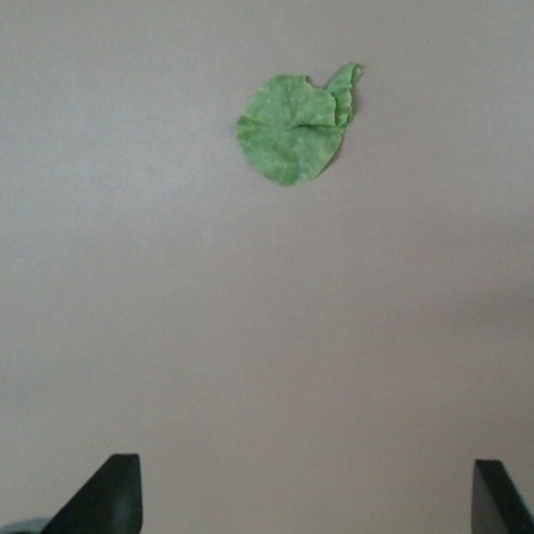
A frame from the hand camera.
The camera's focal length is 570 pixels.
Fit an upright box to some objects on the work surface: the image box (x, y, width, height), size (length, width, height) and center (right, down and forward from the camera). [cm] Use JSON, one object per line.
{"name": "green leaf", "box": [236, 63, 125, 123], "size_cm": [14.0, 10.3, 2.1], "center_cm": [3.1, -15.7, 58.7]}

